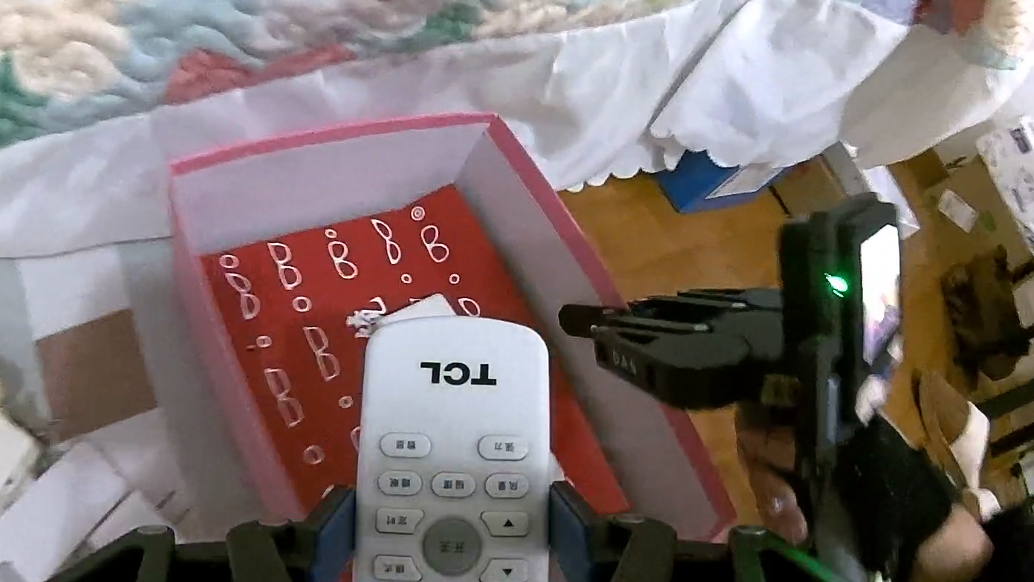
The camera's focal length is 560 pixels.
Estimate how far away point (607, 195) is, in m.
0.528
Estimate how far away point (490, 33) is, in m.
0.296
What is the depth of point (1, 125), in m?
0.205
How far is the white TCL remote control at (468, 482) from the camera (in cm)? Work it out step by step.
True size: about 4.9 cm
Edges: (358, 479), (549, 485)
Size in pixels = sqrt((549 - 358)^2 + (485 - 479)^2) = 191 px
Distance = focal length * true size / size in pixels = 560 * 4.9 / 191 = 14.4 cm
